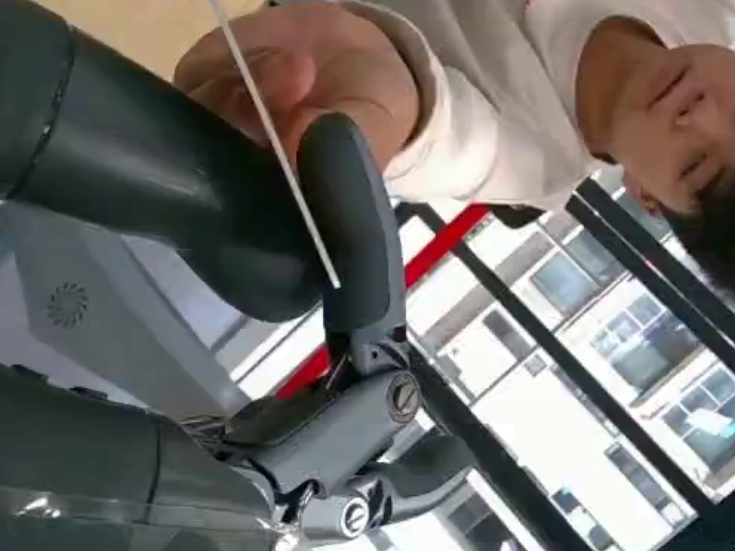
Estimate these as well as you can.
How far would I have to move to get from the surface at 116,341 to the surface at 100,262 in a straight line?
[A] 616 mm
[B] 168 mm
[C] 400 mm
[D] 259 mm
B
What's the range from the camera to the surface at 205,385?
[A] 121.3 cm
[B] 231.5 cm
A
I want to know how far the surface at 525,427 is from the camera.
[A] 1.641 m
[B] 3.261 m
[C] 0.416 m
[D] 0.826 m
B
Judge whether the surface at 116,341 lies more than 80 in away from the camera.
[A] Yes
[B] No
B
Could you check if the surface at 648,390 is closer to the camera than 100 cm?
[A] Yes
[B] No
B
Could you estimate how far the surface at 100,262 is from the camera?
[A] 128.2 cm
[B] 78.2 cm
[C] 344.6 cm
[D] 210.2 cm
A
